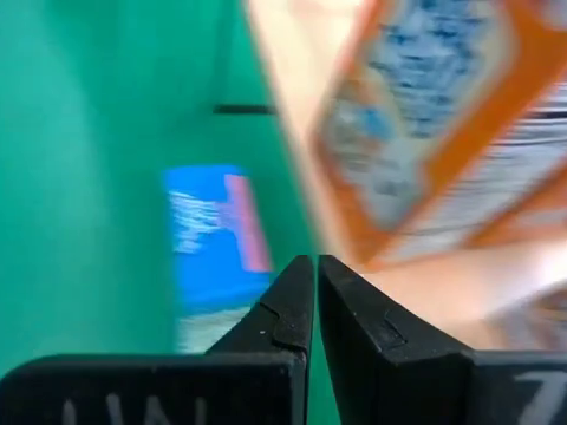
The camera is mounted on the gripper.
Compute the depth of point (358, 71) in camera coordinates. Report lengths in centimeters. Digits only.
14.3

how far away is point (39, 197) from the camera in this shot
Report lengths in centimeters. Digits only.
29.7

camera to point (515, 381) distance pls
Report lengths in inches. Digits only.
1.4

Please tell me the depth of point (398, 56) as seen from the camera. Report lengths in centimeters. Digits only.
12.0

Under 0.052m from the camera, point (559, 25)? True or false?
False.

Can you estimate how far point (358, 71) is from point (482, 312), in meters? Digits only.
0.113

